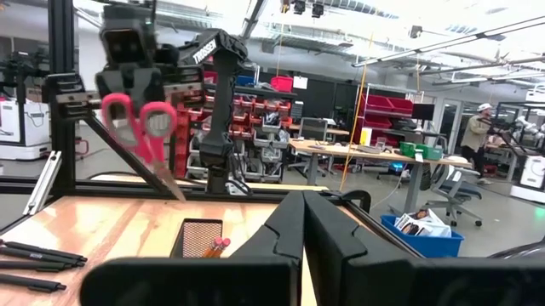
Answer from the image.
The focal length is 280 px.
Input: Depth estimate for the point at (197, 44), please.
Output: 1.8 ft.
Input: Depth estimate for the point at (452, 170), please.
Output: 10.0 ft.
Input: Depth estimate for the point at (173, 203), please.
Output: 2.2 ft.
Input: Depth estimate for the point at (251, 195), please.
Output: 2.4 ft.
Input: Depth estimate for the point at (433, 173), please.
Output: 10.4 ft.
Input: Depth estimate for the point at (310, 92), please.
Output: 14.4 ft.
